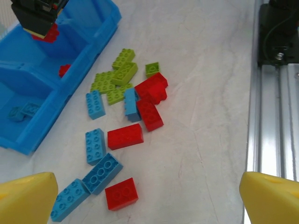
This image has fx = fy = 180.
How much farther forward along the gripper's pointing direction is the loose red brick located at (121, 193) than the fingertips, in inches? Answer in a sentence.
The approach depth from the fingertips to the loose red brick located at (121, 193) is about 5 in.

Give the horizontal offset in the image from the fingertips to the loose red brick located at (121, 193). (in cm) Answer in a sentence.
Centering the tool tip on the loose red brick located at (121, 193) calls for a sideways translation of 4 cm to the left.

